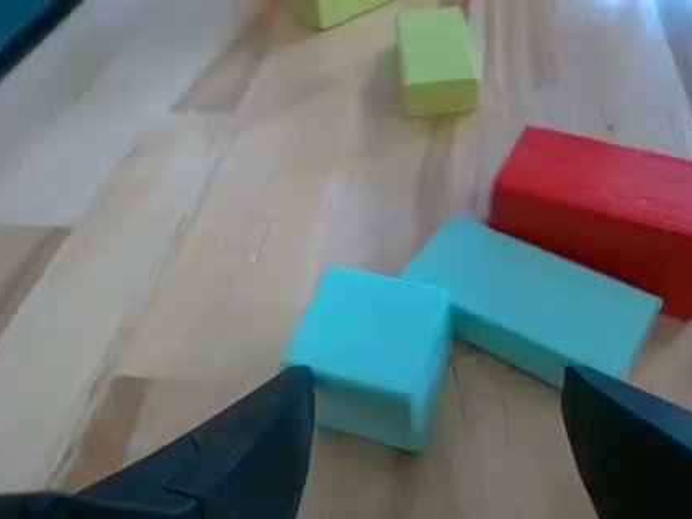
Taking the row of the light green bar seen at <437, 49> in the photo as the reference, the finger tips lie below it.
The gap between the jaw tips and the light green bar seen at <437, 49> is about 0.15 m.
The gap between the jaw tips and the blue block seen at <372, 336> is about 0.02 m.
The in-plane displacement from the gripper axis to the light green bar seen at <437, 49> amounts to 0.01 m to the right and 0.07 m up.
